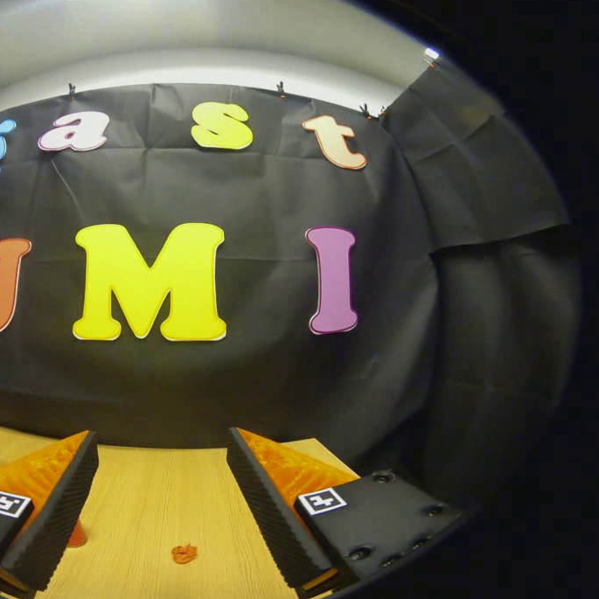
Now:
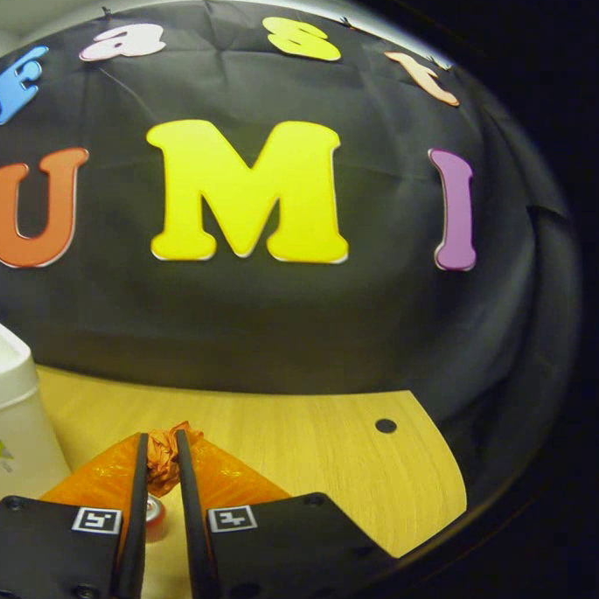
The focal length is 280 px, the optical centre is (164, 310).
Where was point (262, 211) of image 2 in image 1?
[157, 301]
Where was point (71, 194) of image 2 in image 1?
[14, 279]
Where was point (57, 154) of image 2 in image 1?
[7, 241]
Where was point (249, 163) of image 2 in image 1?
[149, 263]
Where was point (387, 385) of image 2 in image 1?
[289, 435]
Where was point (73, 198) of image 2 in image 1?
[15, 282]
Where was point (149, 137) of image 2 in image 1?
[77, 238]
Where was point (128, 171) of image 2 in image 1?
[60, 265]
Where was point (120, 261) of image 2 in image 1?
[49, 338]
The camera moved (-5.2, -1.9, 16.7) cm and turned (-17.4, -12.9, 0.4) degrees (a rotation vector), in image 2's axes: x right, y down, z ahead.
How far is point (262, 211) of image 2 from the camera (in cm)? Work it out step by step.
Same point in image 1: (157, 301)
Lens distortion: too large to triangulate
Depth ≈ 48.0 cm
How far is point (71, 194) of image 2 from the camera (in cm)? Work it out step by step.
Same point in image 1: (14, 279)
Lens distortion: too large to triangulate
Depth ≈ 56.8 cm
